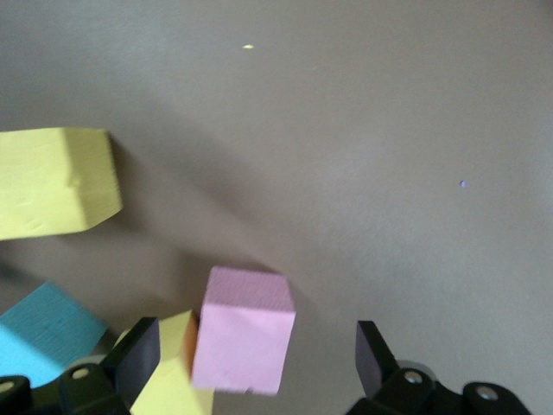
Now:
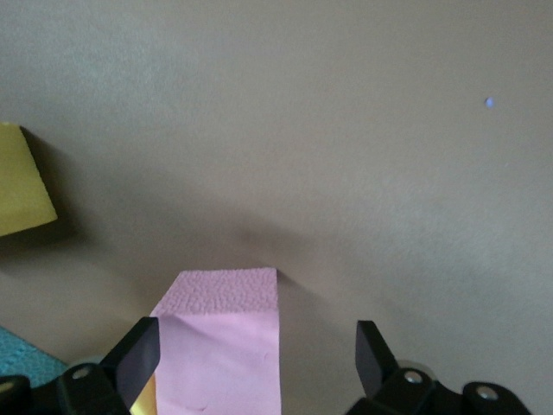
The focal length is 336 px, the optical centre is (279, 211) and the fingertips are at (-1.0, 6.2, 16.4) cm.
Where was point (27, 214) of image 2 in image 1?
[103, 203]
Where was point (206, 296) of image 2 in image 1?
[237, 293]
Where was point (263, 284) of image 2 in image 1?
[279, 289]
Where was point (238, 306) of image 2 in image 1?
[263, 305]
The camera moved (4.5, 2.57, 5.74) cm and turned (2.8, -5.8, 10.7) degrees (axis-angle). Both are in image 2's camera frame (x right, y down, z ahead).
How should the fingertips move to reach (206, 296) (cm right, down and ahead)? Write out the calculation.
Match in image 1: (237, 293)
Lens distortion: small
Without the rotation = (237, 293) rotated by (-2.8, 5.8, -10.7) degrees = (288, 313)
Disparity in x = 288 − 206 = 82 px
Pixels from centre = 288 − 279 = 9 px
Depth = (focal length × move right − pixels from centre × move ahead) ÷ disparity = (336 × 4.5 − 9 × 5.74) ÷ 82 = (1512 − 51.66) ÷ 82 = 1460.34 ÷ 82 = 17.8 cm
Right of the camera = (x − centre x) × depth ÷ focal length = (206 − 279) × 17.8 ÷ 336 = -3.9 cm
Down from the camera = (y − centre y) × depth ÷ focal length = (296 − 211) × 17.8 ÷ 336 = 4.5 cm
From the fingertips = (right, down, depth) − fingertips = (-3.9, 4.5, 17.8) − (-1.0, 6.2, 16.4) = (-2.9, -1.7, 1.4) cm
Between the fingers? no
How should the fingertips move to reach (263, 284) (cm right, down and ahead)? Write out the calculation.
Match in image 1: (279, 289)
Lens distortion: small
Without the rotation = (279, 289) rotated by (-2.8, 5.8, -10.7) degrees = (330, 302)
Disparity in x = 330 − 263 = 67 px
Pixels from centre = 330 − 279 = 51 px
Depth = (focal length × move right − pixels from centre × move ahead) ÷ disparity = (336 × 4.5 − 51 × 5.74) ÷ 67 = (1512 − 292.74) ÷ 67 = 1219.26 ÷ 67 = 18.2 cm
Right of the camera = (x − centre x) × depth ÷ focal length = (263 − 279) × 18.2 ÷ 336 = -0.9 cm
Down from the camera = (y − centre y) × depth ÷ focal length = (284 − 211) × 18.2 ÷ 336 = 4.0 cm
From the fingertips = (right, down, depth) − fingertips = (-0.9, 4.0, 18.2) − (-1.0, 6.2, 16.4) = (0.1, -2.2, 1.8) cm
Between the fingers? no
